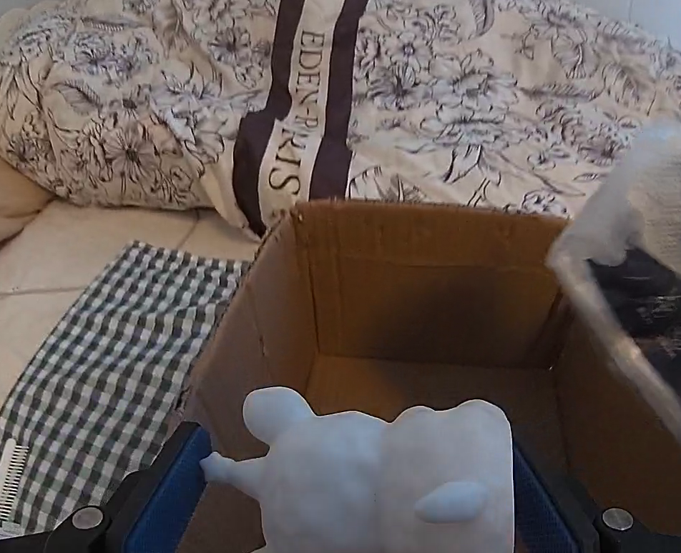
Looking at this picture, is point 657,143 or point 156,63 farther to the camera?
point 156,63

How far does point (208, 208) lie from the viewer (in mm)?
558

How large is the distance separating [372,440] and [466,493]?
0.080 feet

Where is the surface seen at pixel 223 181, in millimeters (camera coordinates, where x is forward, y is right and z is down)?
(443, -122, -101)

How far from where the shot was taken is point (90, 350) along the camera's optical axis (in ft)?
1.19

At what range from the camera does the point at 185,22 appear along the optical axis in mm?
598

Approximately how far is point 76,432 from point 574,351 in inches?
15.63

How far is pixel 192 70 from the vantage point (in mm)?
602

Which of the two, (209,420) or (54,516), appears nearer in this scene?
(209,420)

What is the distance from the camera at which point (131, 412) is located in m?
0.32

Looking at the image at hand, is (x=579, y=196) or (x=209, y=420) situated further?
(x=579, y=196)

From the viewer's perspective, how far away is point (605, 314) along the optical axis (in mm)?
113

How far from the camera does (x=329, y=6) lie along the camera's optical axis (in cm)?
57.9

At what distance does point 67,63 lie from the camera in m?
0.50

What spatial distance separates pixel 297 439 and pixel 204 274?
1.257 feet

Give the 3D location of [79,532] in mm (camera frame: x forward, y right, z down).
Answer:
(61, -49, 46)

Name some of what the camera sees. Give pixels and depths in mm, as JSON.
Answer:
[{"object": "white comb", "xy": [10, 475], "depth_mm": 259}, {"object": "floral duvet", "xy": [440, 88], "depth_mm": 582}, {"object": "open cardboard box", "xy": [432, 281], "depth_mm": 301}, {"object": "pale blue bear-shaped toy", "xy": [375, 502], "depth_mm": 78}]

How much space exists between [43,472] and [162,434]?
110 millimetres
